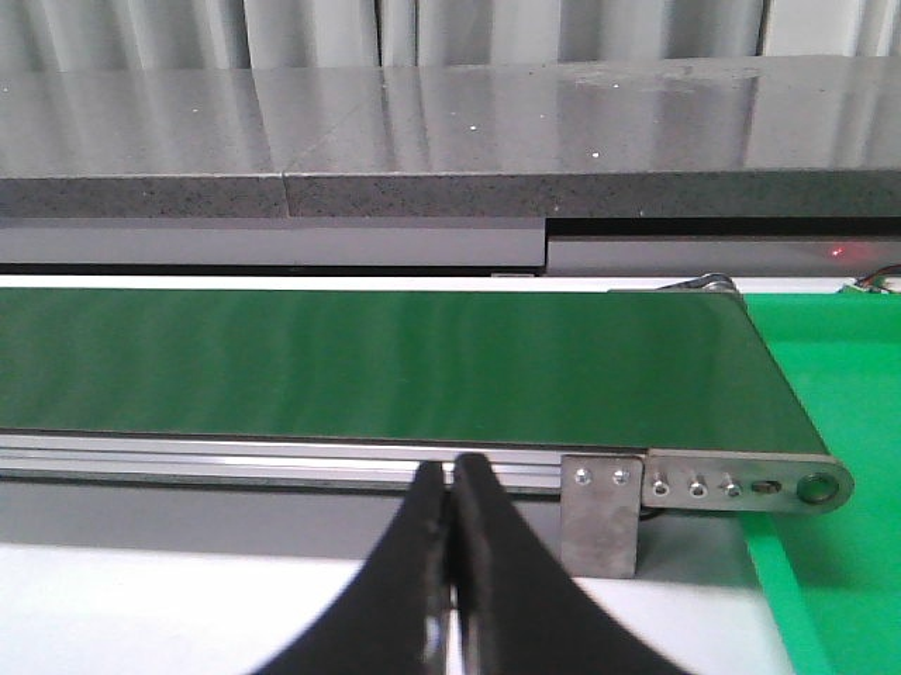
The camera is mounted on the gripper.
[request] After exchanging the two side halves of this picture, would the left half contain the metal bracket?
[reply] Yes
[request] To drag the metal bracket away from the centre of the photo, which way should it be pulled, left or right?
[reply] Right
